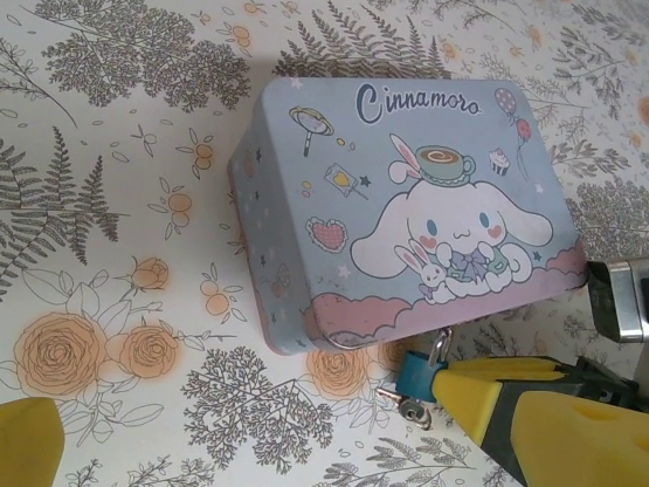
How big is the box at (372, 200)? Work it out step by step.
Actual span: about 18.1 cm
Opposite edges: (243, 230), (548, 161)
Span in the image = sqrt((548 - 243)^2 + (230 - 161)^2) = 313 px
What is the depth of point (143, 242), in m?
0.245
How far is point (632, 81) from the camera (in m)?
0.465
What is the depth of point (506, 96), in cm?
26.5
